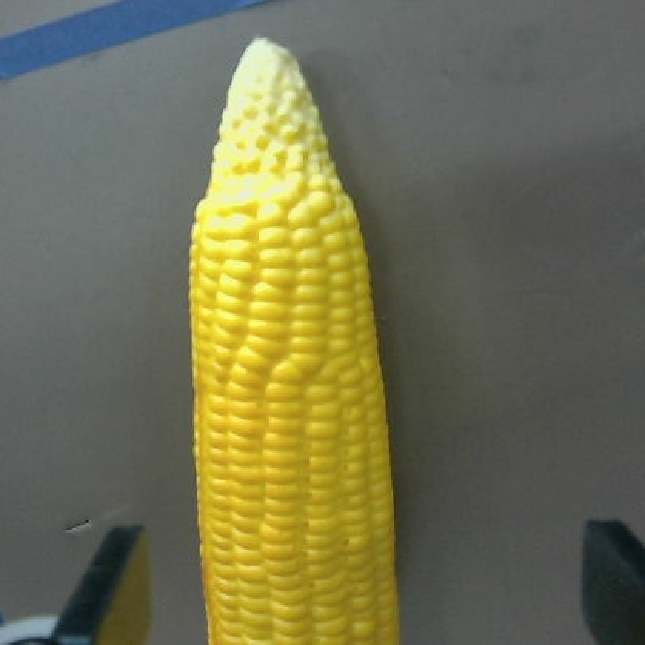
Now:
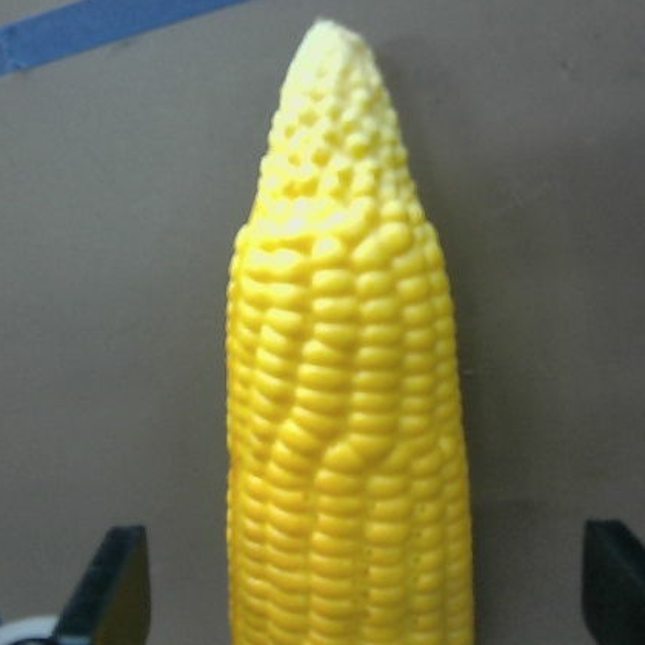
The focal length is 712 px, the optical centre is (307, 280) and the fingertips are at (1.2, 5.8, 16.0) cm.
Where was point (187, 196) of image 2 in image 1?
[148, 183]
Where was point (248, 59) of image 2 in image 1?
[197, 69]
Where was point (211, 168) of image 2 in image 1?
[169, 159]
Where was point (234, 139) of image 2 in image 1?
[187, 135]
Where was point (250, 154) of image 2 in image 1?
[201, 148]
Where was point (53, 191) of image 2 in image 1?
[30, 182]
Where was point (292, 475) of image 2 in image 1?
[247, 389]
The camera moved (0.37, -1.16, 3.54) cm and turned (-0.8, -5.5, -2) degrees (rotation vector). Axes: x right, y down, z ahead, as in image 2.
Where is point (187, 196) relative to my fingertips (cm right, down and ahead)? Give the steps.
Same point in image 1: (148, 183)
Lens distortion: small
Without the rotation = (148, 183) rotated by (0.8, 5.5, 2) degrees = (222, 170)
Shift in x = 222 - 187 = 35 px
Pixels from centre = 222 - 307 = -85 px
Depth = (focal length × move right - pixels from centre × move ahead) / shift = (712 × 0.37 - (-85) × 3.54) / 35 = (263.44 - (-300.9)) / 35 = 564.34 / 35 = 16.1 cm
Right of the camera = (x - centre x) × depth / focal length = (187 - 307) × 16.1 / 712 = -2.7 cm
Down from the camera = (y - centre y) × depth / focal length = (196 - 280) × 16.1 / 712 = -1.9 cm
From the fingertips = (right, down, depth) - fingertips = (-2.7, -1.9, 16.1) - (1.2, 5.8, 16.0) = (-3.9, -7.7, 0.1) cm
Between the fingers? no
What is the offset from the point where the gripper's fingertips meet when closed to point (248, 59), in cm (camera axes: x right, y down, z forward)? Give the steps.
Same point in image 1: (197, 69)
Lens distortion: small
Without the rotation = (197, 69) rotated by (0.8, 5.5, 2) degrees = (273, 58)
Shift in x = 273 - 248 = 25 px
Pixels from centre = 273 - 307 = -34 px
Depth = (focal length × move right - pixels from centre × move ahead) / shift = (712 × 0.37 - (-34) × 3.54) / 25 = (263.44 - (-120.36)) / 25 = 383.8 / 25 = 15.4 cm
Right of the camera = (x - centre x) × depth / focal length = (248 - 307) × 15.4 / 712 = -1.3 cm
Down from the camera = (y - centre y) × depth / focal length = (59 - 280) × 15.4 / 712 = -4.8 cm
From the fingertips = (right, down, depth) - fingertips = (-1.3, -4.8, 15.4) - (1.2, 5.8, 16.0) = (-2.5, -10.6, -0.6) cm
Between the fingers? no
